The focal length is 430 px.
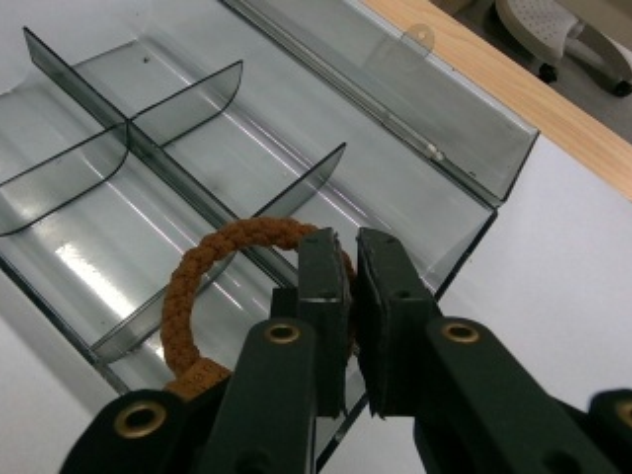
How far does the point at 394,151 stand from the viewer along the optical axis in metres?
0.207

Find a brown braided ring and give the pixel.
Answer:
(206, 261)

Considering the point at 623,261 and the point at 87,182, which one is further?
the point at 623,261

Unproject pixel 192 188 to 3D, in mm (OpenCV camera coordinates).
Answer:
(-45, -18, 155)

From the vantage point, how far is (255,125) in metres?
0.195

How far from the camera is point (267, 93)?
0.200 meters

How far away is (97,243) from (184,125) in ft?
0.200

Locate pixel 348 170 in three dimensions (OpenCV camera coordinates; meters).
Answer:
(0.015, -0.030, 0.194)

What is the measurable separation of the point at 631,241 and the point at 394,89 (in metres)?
0.151

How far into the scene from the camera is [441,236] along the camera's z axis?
0.638 ft

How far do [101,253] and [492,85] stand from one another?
286mm

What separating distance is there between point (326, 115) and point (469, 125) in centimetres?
8.7

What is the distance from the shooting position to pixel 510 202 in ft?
0.724

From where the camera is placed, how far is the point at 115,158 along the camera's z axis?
161 millimetres

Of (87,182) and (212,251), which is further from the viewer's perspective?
(87,182)

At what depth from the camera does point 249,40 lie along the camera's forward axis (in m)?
0.213

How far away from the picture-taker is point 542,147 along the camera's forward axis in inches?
9.87

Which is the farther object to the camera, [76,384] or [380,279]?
[76,384]
